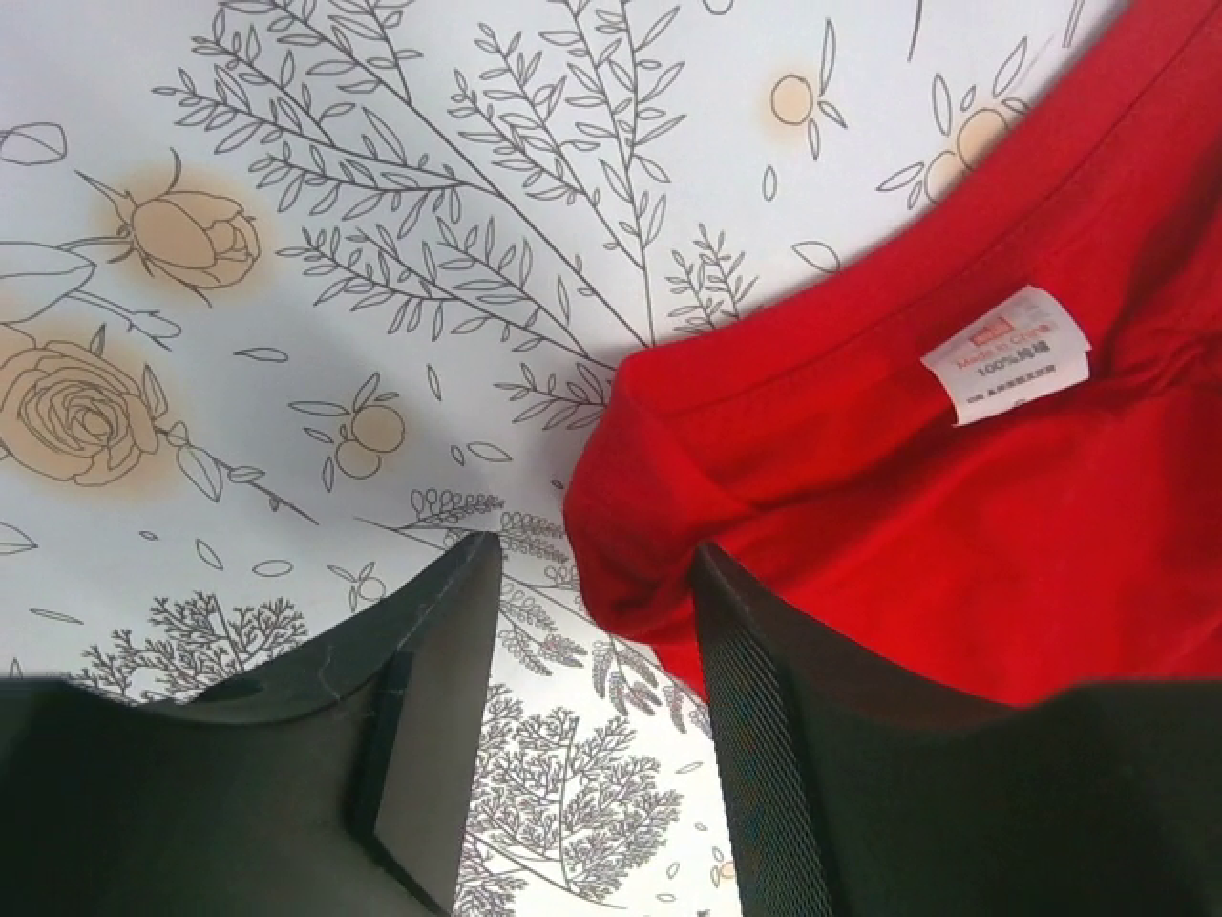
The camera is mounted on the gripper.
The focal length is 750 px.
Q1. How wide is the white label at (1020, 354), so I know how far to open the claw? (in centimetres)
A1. approximately 2.5 cm

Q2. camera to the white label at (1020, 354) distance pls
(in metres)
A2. approximately 0.138 m

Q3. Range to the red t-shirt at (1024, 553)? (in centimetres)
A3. approximately 17.6 cm

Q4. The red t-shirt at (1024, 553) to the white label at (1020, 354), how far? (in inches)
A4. approximately 2.4 in

